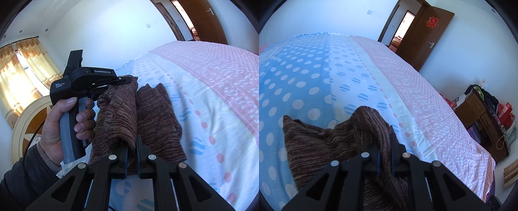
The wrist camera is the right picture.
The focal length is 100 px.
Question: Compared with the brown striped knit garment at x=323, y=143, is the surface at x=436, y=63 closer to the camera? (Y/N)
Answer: N

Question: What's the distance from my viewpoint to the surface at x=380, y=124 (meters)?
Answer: Approximately 0.126 meters

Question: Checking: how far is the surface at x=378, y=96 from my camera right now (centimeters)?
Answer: Approximately 29.7 centimeters

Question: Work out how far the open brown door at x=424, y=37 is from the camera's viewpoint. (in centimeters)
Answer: Approximately 168.9 centimeters

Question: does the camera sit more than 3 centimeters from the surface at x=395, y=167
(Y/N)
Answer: Y

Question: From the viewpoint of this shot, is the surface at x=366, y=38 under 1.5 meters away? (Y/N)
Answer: Y

